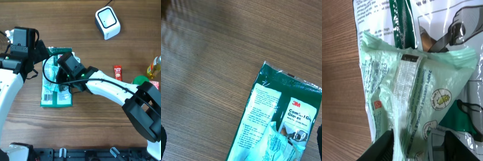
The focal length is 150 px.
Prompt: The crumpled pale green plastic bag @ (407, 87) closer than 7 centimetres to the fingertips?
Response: yes

